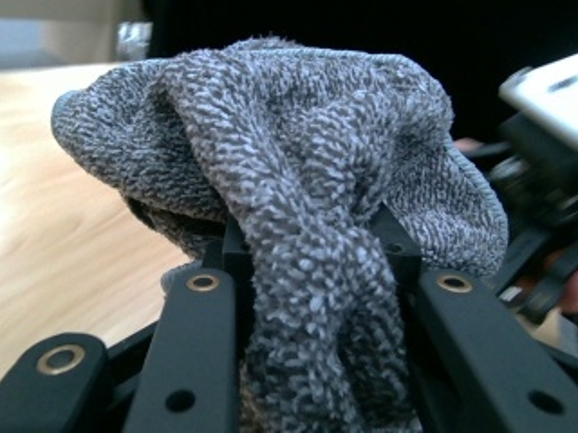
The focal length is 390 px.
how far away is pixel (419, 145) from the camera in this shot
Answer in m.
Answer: approximately 0.115 meters
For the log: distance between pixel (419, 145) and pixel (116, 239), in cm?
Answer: approximately 23.4 centimeters
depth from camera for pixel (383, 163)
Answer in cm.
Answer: approximately 9.7 centimeters
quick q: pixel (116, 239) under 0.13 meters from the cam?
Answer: no
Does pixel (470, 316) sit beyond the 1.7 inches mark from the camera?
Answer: yes
